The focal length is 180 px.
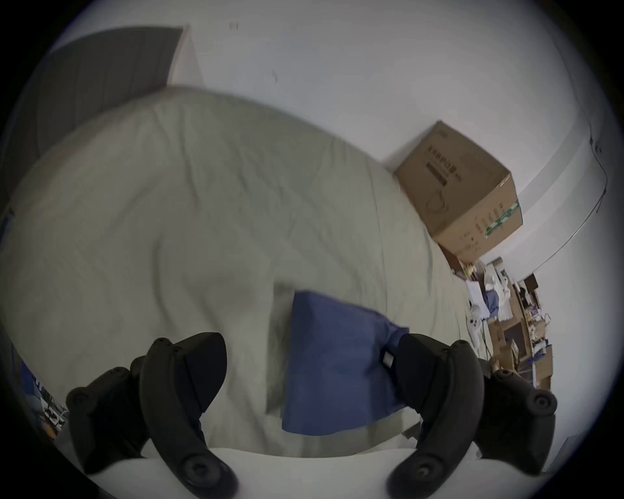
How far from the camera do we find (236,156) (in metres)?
0.363

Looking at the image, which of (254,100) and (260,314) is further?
(254,100)

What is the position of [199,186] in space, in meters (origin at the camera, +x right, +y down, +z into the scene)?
(-0.193, -0.110, 0.267)

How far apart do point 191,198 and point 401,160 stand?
48.25 inches

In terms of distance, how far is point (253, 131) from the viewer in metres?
0.478

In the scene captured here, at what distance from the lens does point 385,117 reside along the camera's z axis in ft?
2.690

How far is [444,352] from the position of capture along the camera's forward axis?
0.192ft

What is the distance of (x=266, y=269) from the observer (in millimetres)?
249

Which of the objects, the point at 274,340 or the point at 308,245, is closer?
the point at 274,340

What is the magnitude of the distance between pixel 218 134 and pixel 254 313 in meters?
0.459

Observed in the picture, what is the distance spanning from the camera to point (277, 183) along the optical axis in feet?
1.224

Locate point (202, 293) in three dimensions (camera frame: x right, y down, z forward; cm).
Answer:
(-12.6, 5.0, 18.6)

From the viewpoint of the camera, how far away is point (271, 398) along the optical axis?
15.6 cm

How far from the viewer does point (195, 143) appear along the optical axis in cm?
32.2

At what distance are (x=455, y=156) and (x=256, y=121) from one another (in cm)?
93.3

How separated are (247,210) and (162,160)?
0.697 feet

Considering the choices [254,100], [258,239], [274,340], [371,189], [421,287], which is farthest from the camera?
[254,100]

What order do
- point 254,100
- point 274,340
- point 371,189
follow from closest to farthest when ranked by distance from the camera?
point 274,340, point 371,189, point 254,100

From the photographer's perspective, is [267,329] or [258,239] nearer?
[267,329]

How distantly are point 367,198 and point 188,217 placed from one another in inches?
19.88

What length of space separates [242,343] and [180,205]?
216 millimetres

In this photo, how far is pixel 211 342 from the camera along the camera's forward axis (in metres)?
0.078

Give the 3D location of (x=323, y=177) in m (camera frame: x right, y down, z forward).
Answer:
(0.032, -0.206, 0.494)
